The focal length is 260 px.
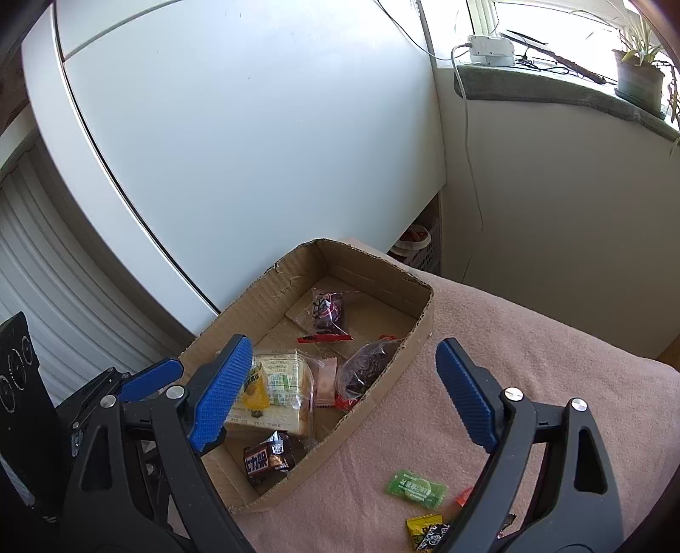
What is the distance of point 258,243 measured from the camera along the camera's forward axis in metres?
0.302

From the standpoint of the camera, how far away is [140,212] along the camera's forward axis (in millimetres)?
185

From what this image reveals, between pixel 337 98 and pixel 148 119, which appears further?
pixel 337 98

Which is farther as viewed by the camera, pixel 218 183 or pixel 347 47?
pixel 347 47

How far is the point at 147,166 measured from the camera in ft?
0.573

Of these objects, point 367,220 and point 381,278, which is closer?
point 381,278

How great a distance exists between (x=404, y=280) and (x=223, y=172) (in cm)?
20.9

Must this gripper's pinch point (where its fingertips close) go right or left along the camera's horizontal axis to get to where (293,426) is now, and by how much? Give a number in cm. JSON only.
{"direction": "left", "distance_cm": 4.0}

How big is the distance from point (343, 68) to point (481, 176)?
1.373 feet

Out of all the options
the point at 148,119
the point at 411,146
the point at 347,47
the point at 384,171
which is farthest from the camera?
the point at 411,146

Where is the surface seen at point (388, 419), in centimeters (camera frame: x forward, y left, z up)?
(20.1, -4.1, -13.0)

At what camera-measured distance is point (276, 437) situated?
0.556ft

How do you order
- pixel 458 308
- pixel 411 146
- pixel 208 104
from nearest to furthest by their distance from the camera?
pixel 208 104 < pixel 458 308 < pixel 411 146

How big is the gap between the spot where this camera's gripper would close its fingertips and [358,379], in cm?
8.0

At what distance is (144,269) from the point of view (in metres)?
0.198

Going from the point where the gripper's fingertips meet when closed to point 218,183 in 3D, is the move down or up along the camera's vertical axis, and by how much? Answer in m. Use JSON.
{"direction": "up", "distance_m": 0.124}

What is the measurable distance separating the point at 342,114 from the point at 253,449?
40.3 cm

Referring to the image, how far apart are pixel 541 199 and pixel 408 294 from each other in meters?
0.474

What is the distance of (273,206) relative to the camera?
0.300 m

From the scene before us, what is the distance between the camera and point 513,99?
36.3 centimetres

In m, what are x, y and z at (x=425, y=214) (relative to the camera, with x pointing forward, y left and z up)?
(0.699, -0.233, 0.155)

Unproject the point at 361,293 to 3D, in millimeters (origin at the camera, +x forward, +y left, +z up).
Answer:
(303, -23, -27)

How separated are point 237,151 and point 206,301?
168mm

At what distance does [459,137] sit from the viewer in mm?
516

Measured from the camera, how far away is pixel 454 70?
1.333 ft

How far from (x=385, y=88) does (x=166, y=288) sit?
431 mm

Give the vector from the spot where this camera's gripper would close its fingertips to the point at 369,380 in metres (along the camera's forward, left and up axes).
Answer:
(0.062, -0.020, -0.050)
